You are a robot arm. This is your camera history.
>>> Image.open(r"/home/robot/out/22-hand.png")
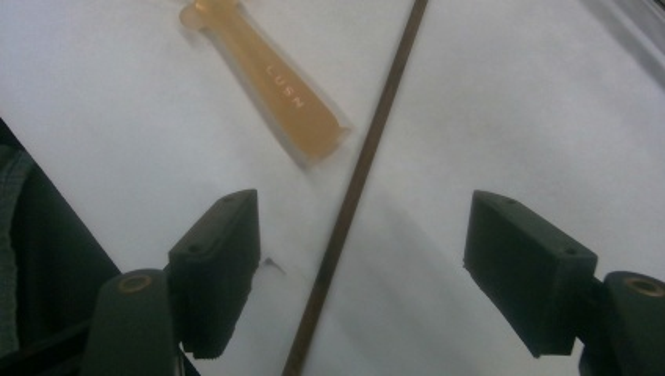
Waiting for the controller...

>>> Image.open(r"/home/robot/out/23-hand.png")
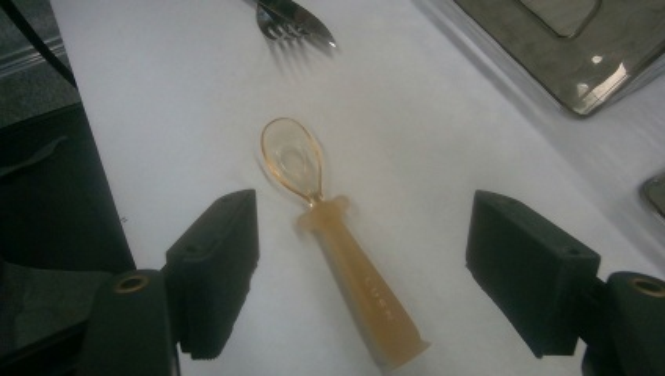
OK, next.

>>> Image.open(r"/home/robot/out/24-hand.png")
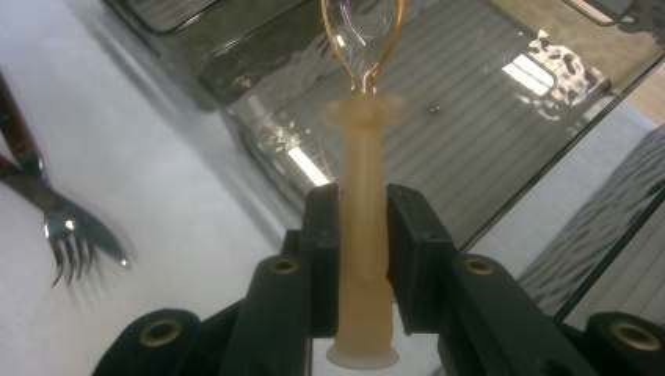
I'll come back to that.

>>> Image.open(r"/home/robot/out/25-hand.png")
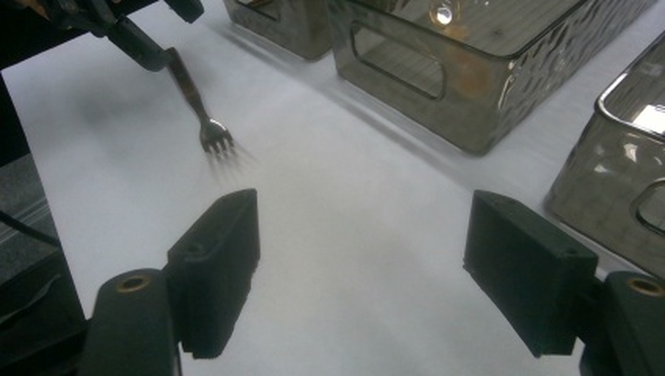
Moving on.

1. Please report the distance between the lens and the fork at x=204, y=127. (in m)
About 0.287 meters
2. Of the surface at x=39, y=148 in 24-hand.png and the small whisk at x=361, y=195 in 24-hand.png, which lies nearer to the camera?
The small whisk at x=361, y=195 in 24-hand.png
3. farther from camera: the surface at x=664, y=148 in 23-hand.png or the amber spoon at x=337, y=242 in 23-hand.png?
The surface at x=664, y=148 in 23-hand.png
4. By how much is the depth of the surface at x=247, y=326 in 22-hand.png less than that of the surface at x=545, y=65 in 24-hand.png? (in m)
0.142 meters
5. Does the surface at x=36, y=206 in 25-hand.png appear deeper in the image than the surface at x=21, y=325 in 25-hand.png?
Yep
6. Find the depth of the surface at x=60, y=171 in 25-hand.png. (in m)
About 0.286 meters
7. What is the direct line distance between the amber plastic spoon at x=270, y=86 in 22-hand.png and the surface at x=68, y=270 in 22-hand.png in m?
About 0.154 meters
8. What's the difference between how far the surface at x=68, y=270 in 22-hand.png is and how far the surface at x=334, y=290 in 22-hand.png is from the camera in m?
About 0.049 meters
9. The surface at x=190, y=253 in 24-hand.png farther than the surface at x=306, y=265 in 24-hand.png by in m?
About 0.145 meters
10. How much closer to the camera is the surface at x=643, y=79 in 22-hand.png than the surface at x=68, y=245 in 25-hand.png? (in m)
0.093 meters
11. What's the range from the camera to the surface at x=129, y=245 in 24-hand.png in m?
About 0.214 meters
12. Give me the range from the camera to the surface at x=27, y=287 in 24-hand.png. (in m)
About 0.203 meters
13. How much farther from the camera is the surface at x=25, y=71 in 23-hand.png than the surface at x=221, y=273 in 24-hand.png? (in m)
0.851 meters
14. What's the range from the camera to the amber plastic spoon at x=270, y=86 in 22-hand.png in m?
About 0.123 meters
